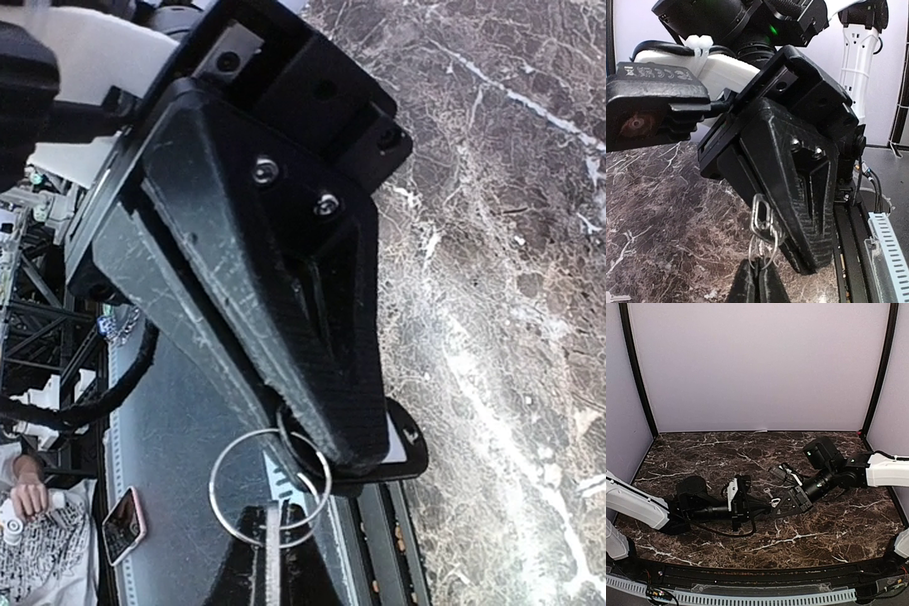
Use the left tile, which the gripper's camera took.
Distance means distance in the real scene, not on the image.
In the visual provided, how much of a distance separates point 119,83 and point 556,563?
11.16 inches

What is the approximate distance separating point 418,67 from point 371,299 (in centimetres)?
31.7

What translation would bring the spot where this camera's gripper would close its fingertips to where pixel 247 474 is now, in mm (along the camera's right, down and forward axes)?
(-43, 104, 278)

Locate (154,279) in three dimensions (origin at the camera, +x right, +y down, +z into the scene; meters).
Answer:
(-0.031, -0.005, 0.088)

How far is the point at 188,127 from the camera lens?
7.9cm

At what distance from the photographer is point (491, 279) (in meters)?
0.253

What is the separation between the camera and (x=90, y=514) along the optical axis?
2.531ft

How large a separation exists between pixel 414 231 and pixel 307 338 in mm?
248

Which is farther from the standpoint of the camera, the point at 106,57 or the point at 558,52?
the point at 558,52

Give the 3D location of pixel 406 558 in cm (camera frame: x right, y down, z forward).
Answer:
(7.2, 17.0, 25.0)

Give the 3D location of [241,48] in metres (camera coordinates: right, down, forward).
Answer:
(-0.014, -0.062, 0.092)

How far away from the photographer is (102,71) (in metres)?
0.090

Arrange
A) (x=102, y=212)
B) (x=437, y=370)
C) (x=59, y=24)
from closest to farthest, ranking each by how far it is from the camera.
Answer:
1. (x=59, y=24)
2. (x=102, y=212)
3. (x=437, y=370)

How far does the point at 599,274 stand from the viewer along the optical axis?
0.202 meters

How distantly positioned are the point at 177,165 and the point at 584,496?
0.782 ft

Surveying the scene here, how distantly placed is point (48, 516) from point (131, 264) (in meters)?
0.973

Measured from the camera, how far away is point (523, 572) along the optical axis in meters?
0.189

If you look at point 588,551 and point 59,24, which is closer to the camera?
point 59,24

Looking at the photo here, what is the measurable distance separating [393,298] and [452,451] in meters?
0.115

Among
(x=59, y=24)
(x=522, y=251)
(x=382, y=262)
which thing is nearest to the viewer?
(x=59, y=24)

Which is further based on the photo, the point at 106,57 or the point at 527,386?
the point at 527,386

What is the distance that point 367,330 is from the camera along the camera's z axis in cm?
9.5

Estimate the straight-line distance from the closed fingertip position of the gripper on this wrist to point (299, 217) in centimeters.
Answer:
7.4

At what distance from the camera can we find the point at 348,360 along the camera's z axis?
0.089 m

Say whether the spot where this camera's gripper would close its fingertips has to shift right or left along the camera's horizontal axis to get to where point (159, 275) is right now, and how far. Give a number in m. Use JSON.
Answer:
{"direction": "left", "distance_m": 0.023}

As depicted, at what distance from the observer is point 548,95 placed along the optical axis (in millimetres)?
239

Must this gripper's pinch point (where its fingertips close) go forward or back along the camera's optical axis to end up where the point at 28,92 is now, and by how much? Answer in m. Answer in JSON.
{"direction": "back", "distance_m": 0.030}
